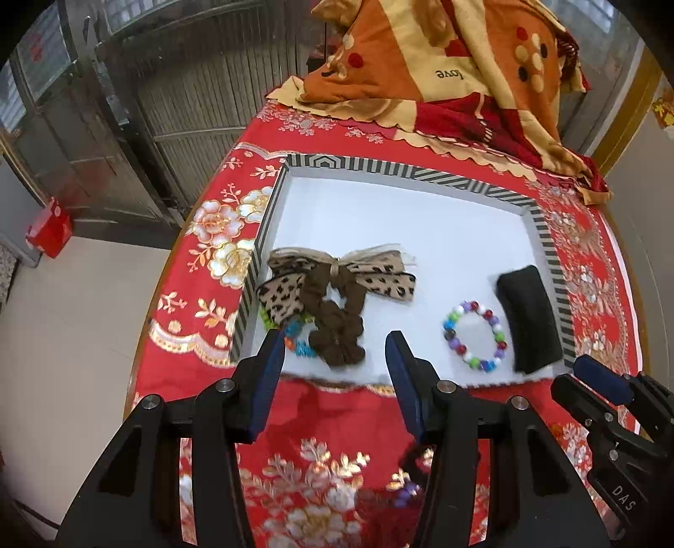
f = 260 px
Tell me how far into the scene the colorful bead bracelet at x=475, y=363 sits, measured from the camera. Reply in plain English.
I'd estimate 7.9 inches.
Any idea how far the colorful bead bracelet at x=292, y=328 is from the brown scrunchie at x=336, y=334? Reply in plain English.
Approximately 1.4 inches.
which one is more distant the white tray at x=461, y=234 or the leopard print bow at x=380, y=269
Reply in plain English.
Probably the white tray.
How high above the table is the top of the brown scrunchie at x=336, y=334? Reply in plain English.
Its top is 1.3 inches up.
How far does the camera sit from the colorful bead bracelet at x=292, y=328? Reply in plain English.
Around 8.0 inches.
